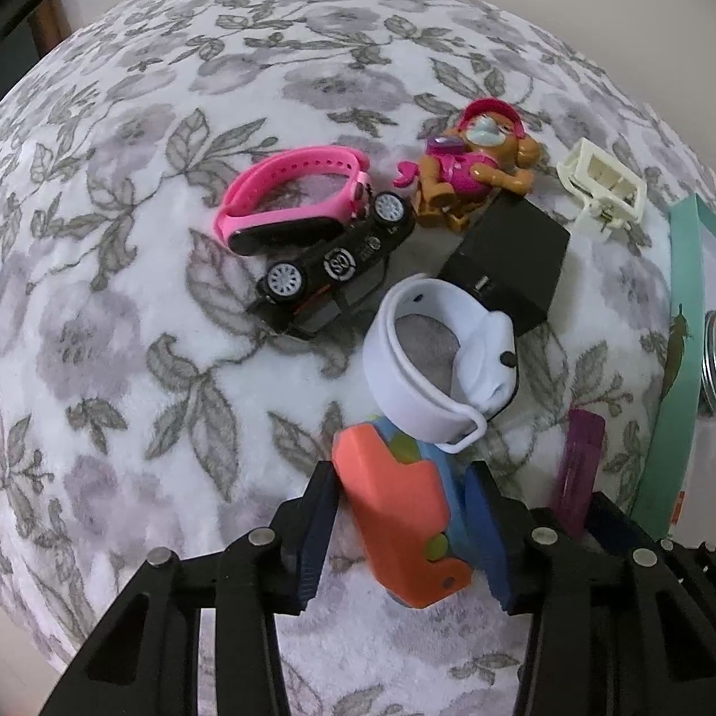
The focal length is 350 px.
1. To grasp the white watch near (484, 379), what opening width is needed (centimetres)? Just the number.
4.9
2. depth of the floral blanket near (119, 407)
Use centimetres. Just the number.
11.1
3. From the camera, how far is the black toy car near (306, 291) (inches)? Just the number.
4.1
